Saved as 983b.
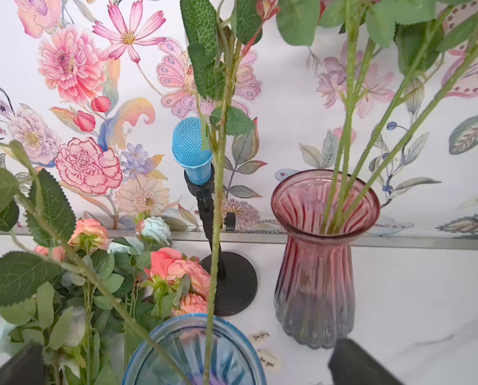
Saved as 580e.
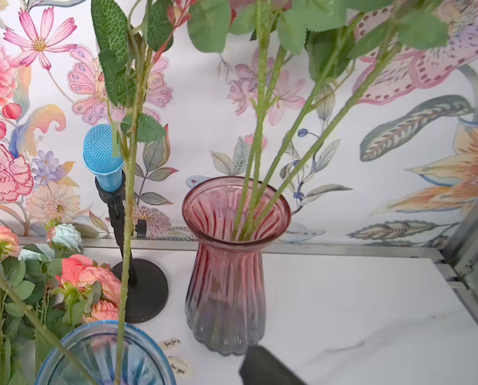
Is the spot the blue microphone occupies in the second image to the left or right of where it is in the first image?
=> Left.
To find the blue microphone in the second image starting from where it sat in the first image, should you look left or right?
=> Left.
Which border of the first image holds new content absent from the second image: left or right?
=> Left.
